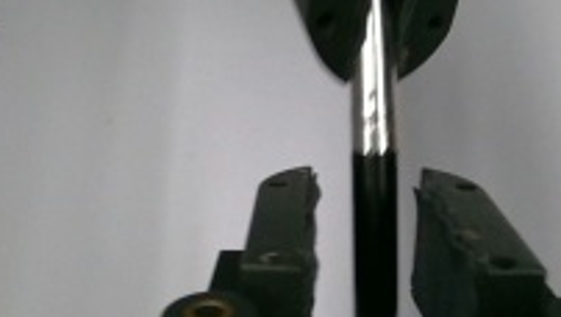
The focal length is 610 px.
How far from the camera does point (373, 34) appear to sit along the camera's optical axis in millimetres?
93

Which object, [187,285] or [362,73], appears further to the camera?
[187,285]

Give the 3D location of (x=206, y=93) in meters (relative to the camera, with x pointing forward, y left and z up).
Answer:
(0.223, 0.027, 0.024)

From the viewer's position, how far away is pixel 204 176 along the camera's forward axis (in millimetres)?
210

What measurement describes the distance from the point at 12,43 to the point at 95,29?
0.097 feet

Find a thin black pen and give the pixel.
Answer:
(373, 310)

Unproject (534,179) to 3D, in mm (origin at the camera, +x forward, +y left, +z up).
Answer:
(222, -95, -8)

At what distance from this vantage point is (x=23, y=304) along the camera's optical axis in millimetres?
188

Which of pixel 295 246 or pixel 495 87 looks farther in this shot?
pixel 495 87

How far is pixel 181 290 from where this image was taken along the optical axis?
19.4 cm

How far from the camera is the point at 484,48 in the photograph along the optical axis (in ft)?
0.80

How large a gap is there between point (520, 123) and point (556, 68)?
3.3 cm

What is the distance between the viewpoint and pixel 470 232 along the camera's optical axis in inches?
3.28

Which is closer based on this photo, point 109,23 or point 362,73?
point 362,73

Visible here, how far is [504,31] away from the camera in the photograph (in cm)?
24.7

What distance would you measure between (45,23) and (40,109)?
0.04m

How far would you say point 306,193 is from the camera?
107 millimetres

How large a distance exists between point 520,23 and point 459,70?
0.128 ft
